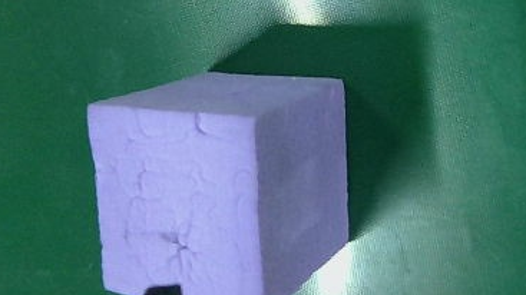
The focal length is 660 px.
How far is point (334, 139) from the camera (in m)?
0.220
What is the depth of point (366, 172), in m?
0.227
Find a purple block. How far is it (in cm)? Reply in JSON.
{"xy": [220, 168], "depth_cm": 18.2}
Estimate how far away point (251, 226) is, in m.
0.181
